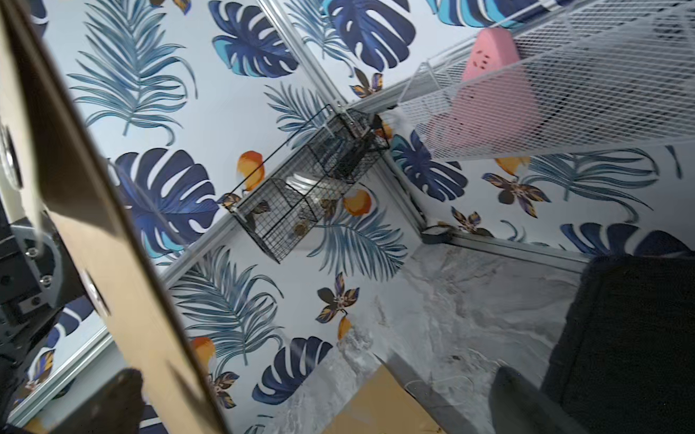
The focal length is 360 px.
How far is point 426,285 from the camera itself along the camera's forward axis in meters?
0.86

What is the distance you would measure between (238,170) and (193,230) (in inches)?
6.38

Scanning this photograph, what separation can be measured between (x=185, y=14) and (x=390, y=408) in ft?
2.81

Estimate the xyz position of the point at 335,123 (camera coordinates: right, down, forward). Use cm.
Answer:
(-3.4, -22.4, 88.2)

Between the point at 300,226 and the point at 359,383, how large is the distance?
32.3cm

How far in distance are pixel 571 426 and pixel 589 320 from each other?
1.649 feet

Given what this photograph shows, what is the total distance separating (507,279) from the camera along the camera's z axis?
738mm

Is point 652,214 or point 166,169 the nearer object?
point 652,214

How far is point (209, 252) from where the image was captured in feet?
2.61

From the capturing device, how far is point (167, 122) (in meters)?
0.73

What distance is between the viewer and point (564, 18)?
38.4cm

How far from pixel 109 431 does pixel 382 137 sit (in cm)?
76.2

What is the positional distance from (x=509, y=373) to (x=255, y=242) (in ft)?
2.53

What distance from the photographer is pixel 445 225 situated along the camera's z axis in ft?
3.29

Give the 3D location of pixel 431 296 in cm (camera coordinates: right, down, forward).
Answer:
(18.2, 16.3, 82.6)

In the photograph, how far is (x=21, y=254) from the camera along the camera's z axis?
278 millimetres

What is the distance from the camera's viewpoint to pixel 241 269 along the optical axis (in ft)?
2.74

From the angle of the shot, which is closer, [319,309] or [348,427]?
[348,427]

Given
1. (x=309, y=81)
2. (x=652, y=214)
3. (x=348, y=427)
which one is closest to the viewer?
(x=652, y=214)

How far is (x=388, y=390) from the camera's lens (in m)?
0.70

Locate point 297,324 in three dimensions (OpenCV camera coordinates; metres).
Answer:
(-0.131, 0.251, 0.917)

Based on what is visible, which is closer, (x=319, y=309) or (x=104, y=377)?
(x=104, y=377)

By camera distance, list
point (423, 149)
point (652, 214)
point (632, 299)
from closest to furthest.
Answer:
point (632, 299), point (652, 214), point (423, 149)
